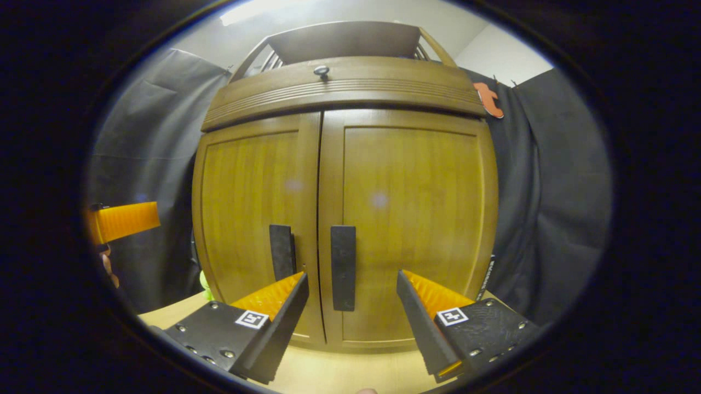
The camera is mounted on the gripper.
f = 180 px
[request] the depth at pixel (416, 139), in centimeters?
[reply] 22.8 centimeters.
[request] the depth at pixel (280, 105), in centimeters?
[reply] 23.8 centimeters.
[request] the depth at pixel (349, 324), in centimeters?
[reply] 24.4 centimeters.
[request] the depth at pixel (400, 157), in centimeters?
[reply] 23.1 centimeters.
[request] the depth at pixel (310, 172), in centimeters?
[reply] 24.2 centimeters.
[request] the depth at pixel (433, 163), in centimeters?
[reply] 22.6 centimeters.
